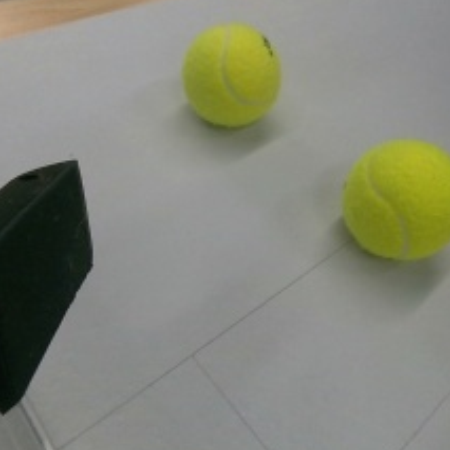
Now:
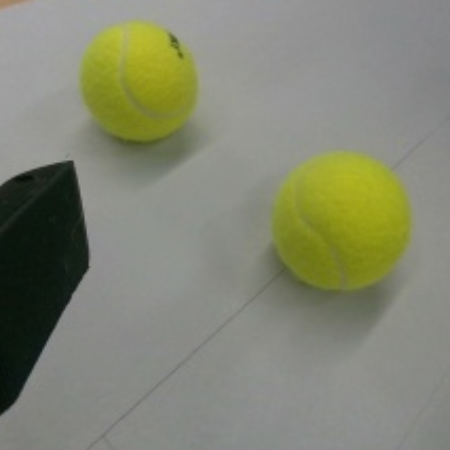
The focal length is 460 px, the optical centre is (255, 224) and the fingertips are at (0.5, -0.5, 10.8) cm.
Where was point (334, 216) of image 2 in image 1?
[403, 187]
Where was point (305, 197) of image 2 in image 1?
[377, 171]
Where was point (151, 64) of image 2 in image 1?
[247, 58]
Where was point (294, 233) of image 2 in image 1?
[365, 202]
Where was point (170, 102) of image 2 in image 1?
[259, 91]
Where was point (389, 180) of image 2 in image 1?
out of view
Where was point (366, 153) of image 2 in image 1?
[430, 143]
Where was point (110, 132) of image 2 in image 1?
[202, 116]
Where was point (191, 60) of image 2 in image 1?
[278, 58]
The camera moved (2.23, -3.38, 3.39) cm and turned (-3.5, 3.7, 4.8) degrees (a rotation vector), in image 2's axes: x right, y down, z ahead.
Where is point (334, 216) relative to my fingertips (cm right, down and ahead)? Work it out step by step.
Same point in image 1: (403, 187)
Lens distortion: small
Corrected for the turn = (403, 187) rotated by (3.5, -3.7, -4.8) degrees = (367, 149)
Shift in y = 149 - 216 = -67 px
Pixels from centre = 149 - 224 = -75 px
Depth = (focal length × move down - pixels from centre × move ahead) / shift = (460 × (-3.38) - (-75) × 3.39) / (-67) = (-1554.8 - (-254.25)) / (-67) = -1300.55 / (-67) = 19.4 cm
Right of the camera = (x - centre x) × depth / focal length = (334 - 255) × 19.4 / 460 = 3.3 cm
Down from the camera = (y - centre y) × depth / focal length = (216 - 224) × 19.4 / 460 = -0.3 cm
Offset = (right, down, depth) - fingertips = (3.3, -0.3, 19.4) - (0.5, -0.5, 10.8) = (2.8, 0.2, 8.6) cm
Between the fingers? no
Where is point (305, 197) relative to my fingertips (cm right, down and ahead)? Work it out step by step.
Same point in image 1: (377, 171)
Lens distortion: small
Corrected for the turn = (377, 171) rotated by (3.5, -3.7, -4.8) degrees = (341, 135)
Shift in y = 135 - 197 = -62 px
Pixels from centre = 135 - 224 = -89 px
Depth = (focal length × move down - pixels from centre × move ahead) / shift = (460 × (-3.38) - (-89) × 3.39) / (-62) = (-1554.8 - (-301.71)) / (-62) = -1253.09 / (-62) = 20.2 cm
Right of the camera = (x - centre x) × depth / focal length = (305 - 255) × 20.2 / 460 = 2.2 cm
Down from the camera = (y - centre y) × depth / focal length = (197 - 224) × 20.2 / 460 = -1.2 cm
Offset = (right, down, depth) - fingertips = (2.2, -1.2, 20.2) - (0.5, -0.5, 10.8) = (1.7, -0.7, 9.4) cm
Between the fingers? no
